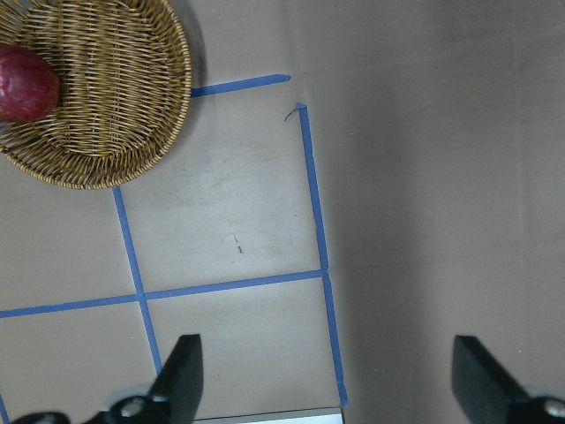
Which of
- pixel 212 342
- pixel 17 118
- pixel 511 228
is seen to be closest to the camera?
pixel 17 118

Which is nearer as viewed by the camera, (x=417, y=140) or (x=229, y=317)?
(x=417, y=140)

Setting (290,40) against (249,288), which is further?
(249,288)

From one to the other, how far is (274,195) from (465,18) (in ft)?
0.940

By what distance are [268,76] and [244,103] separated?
41 millimetres

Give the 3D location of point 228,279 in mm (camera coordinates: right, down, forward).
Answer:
(-73, 86, 513)

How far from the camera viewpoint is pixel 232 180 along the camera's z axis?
48.7 cm

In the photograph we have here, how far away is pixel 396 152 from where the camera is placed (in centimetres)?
47.2

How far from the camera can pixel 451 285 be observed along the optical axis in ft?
1.648

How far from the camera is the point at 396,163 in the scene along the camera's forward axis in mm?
475

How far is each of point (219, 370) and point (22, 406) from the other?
284 millimetres

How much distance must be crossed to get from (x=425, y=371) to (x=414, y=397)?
3.9cm

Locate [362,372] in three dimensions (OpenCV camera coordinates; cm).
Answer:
(9.9, 21.0, 53.1)

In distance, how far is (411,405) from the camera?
0.538 metres

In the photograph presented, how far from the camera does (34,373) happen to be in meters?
0.550

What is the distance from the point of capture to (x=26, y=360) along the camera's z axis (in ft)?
1.793

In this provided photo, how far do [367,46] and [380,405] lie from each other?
0.450 m

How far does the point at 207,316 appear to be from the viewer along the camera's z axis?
52.4 cm

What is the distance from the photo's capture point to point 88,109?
0.471m

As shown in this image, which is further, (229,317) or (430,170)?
(229,317)

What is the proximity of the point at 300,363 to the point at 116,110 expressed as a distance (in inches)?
15.19

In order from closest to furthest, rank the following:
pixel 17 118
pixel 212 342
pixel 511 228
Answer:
pixel 17 118 → pixel 511 228 → pixel 212 342

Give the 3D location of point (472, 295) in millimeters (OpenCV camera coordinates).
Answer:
(230, 104, 504)
